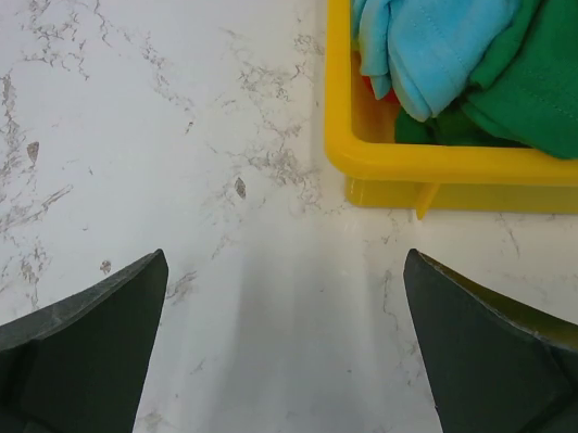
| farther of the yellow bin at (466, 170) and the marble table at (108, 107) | the marble table |
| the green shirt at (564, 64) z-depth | 6 inches |
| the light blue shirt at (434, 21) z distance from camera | 7 inches |
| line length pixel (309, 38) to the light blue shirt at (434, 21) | 5 inches |
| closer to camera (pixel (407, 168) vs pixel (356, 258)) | pixel (407, 168) |
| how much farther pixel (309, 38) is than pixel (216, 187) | 2 inches |
